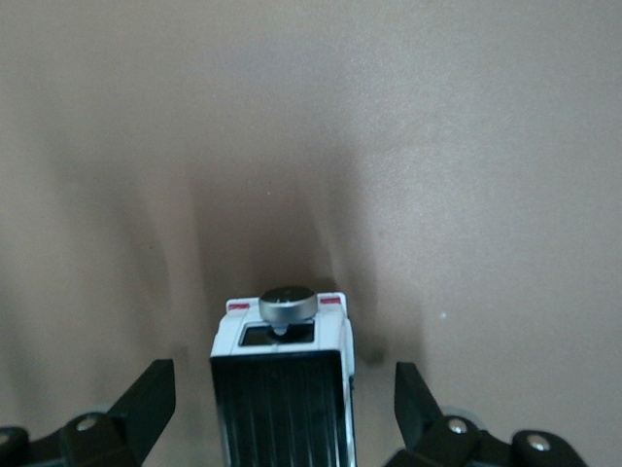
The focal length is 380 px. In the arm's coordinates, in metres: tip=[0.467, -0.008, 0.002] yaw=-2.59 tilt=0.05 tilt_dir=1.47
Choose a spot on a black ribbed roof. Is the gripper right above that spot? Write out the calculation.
Black ribbed roof: pixel (283, 390)
Spot straight below the gripper: (288, 372)
Offset right in the image ≈ 0.001 m
Offset up in the image ≈ 0.016 m (measured parallel to the ground, though from here the point appears below the landing spot)
Image right, in the arm's axes = (cos(yaw), sin(yaw)) = (cos(-2.59), sin(-2.59)) = (-0.852, -0.524)
Image up, in the arm's axes = (-sin(yaw), cos(yaw)) = (0.524, -0.852)
Move = offset right · image right + offset up · image up = 0.001 · (-0.852, -0.524) + 0.016 · (0.524, -0.852) = (0.008, -0.014) m
Goal = tip + move = (0.467, -0.008) + (0.008, -0.014) = (0.475, -0.022) m
Distance to move = √(0.008² + (-0.014)²) = 0.016 m
Lined up (within 0.02 m)? 0.016 < 0.02, so yes
